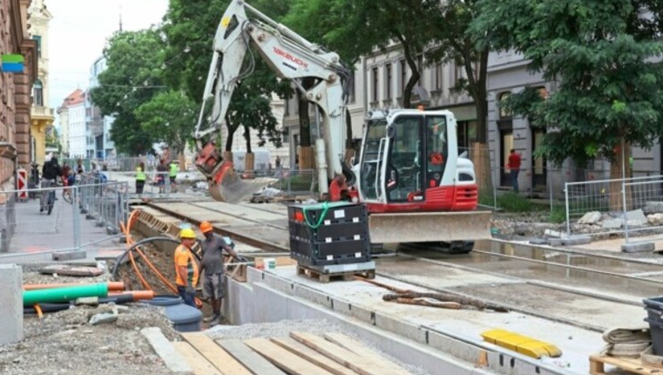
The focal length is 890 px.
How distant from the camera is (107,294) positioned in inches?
455

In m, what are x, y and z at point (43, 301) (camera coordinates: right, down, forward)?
(-3.52, 1.39, 10.95)

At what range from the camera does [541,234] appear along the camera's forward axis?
68.2 feet

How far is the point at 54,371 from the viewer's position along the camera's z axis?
25.8ft

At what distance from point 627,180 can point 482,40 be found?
5.68m

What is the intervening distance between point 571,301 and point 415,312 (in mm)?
2326

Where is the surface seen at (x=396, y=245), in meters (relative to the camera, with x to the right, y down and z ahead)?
(1.37, 1.22, 18.78)

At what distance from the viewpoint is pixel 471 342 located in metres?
8.73

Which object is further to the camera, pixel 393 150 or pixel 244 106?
pixel 244 106

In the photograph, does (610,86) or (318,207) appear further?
(610,86)

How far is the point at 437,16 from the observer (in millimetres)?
29663

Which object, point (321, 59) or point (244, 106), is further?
point (244, 106)

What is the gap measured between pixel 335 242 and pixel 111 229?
284 inches

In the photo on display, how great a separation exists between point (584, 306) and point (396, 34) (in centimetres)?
2059

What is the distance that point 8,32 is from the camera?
79.7 feet

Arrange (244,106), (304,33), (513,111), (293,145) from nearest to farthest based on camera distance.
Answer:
(513,111), (304,33), (244,106), (293,145)

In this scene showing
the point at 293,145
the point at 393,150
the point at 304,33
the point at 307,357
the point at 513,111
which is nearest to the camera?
the point at 307,357

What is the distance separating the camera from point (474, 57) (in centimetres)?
3124

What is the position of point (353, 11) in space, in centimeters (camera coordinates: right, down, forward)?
(72, -578, 2948)

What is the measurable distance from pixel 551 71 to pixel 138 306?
1432cm

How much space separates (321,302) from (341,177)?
6.89 meters

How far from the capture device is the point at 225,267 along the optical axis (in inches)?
631

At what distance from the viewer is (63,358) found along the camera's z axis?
332 inches
